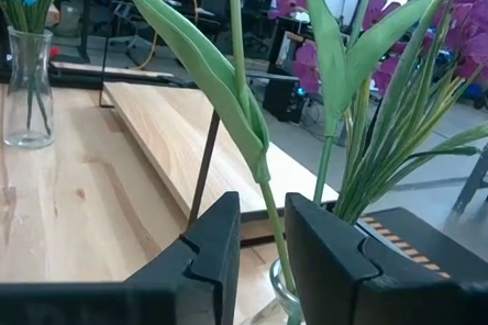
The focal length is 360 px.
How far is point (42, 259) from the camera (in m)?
0.291
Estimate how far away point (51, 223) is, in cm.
33.3
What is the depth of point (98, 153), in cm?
48.1
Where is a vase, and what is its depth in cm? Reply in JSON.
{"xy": [30, 93], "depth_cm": 41.4}
